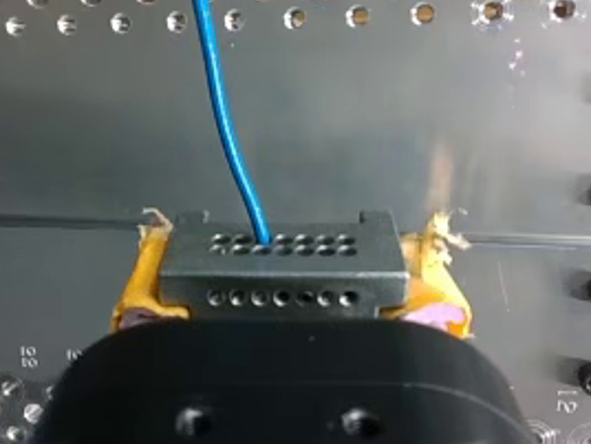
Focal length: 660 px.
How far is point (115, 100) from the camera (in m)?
0.231
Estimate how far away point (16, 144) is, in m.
0.244
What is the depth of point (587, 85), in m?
0.197
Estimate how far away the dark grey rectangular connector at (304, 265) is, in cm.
11.6
